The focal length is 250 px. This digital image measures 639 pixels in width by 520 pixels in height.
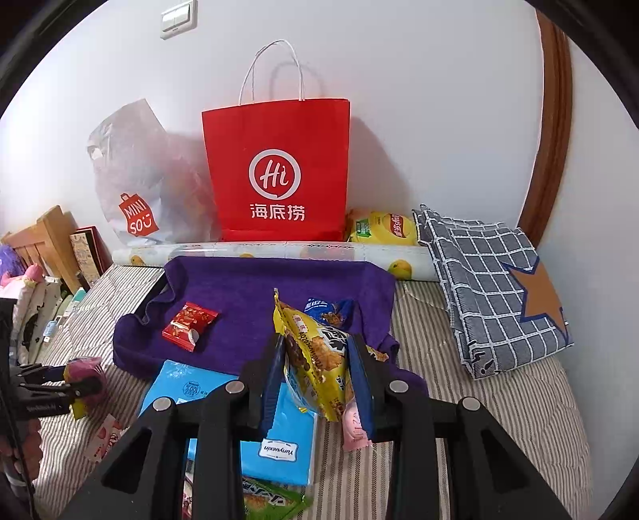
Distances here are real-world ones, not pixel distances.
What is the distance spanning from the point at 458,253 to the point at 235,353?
1.150ft

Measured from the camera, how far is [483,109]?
1.024ft

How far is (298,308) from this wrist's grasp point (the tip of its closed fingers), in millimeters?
208

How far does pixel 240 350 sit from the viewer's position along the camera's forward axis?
27.9cm

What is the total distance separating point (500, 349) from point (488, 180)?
0.376 metres

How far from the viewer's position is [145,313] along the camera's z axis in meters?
0.292

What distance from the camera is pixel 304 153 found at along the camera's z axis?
1.067ft

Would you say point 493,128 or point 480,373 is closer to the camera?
point 480,373

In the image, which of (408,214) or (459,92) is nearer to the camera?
(459,92)

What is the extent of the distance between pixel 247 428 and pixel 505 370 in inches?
12.27

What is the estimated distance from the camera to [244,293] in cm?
36.0

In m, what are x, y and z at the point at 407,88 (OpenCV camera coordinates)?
(0.167, -0.343, 0.323)

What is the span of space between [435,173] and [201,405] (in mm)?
520

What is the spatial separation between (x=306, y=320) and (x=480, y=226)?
1.539 ft

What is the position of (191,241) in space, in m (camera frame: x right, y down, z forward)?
(-0.239, -0.070, 0.426)

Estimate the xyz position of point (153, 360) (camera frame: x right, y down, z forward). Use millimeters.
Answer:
(-180, 91, 219)

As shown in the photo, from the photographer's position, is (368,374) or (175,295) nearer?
(368,374)

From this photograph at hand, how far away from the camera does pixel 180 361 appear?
0.257 meters

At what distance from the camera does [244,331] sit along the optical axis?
0.993 feet

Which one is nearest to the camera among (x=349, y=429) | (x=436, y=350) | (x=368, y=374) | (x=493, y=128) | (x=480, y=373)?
(x=368, y=374)

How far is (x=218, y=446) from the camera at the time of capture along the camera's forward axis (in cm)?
5.0

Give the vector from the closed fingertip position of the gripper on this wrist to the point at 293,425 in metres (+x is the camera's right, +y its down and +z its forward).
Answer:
(-0.018, 0.074, 0.032)

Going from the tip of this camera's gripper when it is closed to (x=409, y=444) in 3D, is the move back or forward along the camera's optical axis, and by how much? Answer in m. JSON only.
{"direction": "back", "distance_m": 0.078}

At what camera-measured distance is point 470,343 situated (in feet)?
0.820

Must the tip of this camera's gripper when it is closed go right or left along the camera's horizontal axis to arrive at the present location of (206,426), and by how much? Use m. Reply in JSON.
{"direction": "left", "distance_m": 0.033}

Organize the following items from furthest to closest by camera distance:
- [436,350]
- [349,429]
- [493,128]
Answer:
[493,128] → [436,350] → [349,429]
